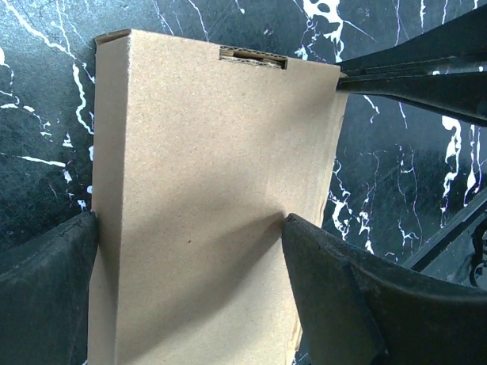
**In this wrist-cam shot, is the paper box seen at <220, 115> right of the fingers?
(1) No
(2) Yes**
2

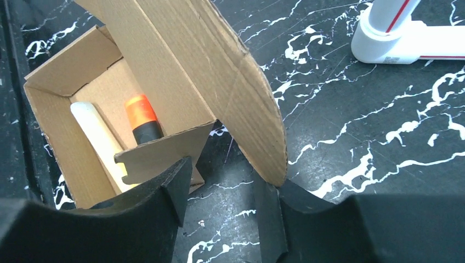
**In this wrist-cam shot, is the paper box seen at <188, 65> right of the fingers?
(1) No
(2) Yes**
1

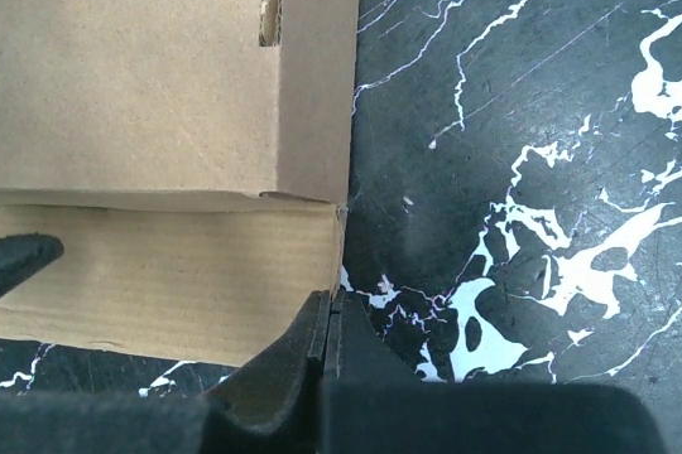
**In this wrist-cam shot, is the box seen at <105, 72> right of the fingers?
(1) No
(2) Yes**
1

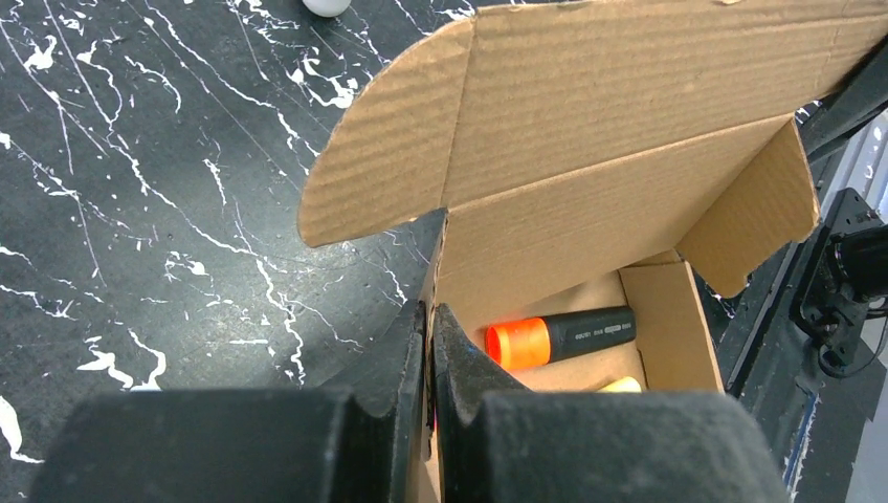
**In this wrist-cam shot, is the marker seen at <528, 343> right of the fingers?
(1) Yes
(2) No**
1

